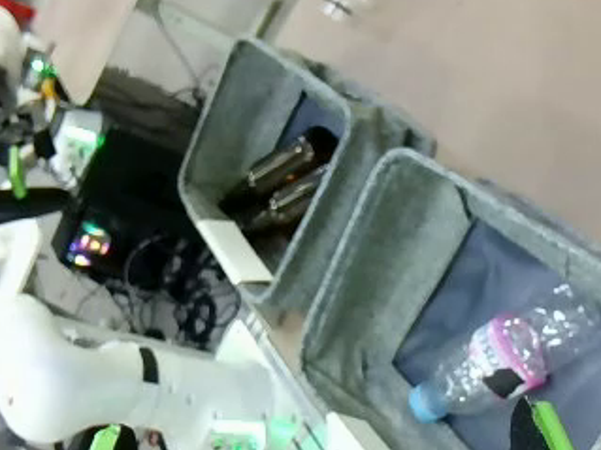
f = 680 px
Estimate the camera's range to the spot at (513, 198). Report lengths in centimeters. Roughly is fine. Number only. 58
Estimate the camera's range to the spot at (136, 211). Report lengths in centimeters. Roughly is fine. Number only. 217
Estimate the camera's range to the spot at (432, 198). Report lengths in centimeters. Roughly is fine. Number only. 59
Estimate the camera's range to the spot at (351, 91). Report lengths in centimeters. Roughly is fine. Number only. 80
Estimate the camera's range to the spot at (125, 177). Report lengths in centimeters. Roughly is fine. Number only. 201
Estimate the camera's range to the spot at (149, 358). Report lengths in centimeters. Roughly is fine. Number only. 89
